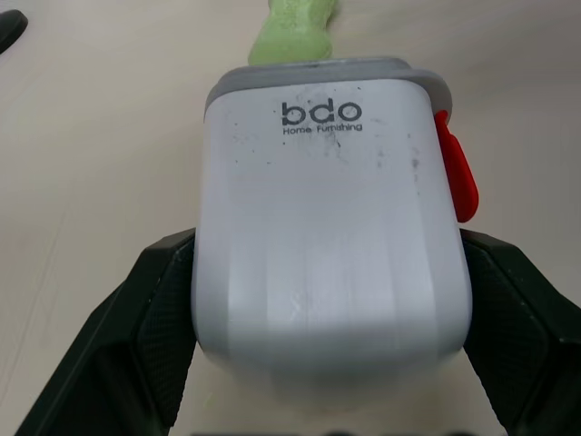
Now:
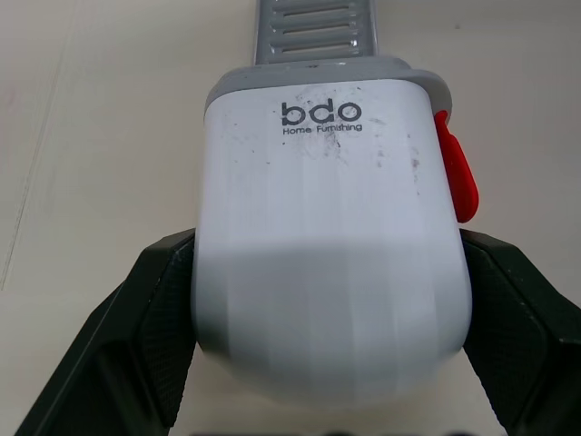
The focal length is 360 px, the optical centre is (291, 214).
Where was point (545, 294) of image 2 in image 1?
on the gripper
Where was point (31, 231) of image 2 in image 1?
[22, 364]
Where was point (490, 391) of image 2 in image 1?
on the gripper
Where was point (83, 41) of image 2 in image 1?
[88, 176]
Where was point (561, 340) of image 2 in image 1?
on the gripper
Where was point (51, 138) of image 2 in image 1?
[51, 268]
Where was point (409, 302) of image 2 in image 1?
moved
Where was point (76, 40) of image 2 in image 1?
[82, 176]
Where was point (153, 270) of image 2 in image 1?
on the gripper
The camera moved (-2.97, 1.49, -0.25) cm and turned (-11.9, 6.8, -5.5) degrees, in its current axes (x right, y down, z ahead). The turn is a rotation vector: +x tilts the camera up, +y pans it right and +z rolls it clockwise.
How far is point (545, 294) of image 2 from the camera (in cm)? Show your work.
Match in image 1: it moves with the camera, so can't triangulate
Depth by eye ≈ 6.3 cm
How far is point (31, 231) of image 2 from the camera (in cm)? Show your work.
Match in image 1: (22, 364)
Lens distortion: small
Corrected for the turn = (22, 364) rotated by (11.9, -6.8, 5.5) degrees = (-43, 264)
Disparity in x = -43 − 31 = -74 px
Pixels from centre = -43 − 291 = -334 px
Depth = (focal length × move right − pixels from centre × move ahead) / disparity = (360 × (-2.97) − (-334) × (-0.25)) / (-74) = (-1069.2 − 83.5) / (-74) = -1152.7 / (-74) = 15.6 cm
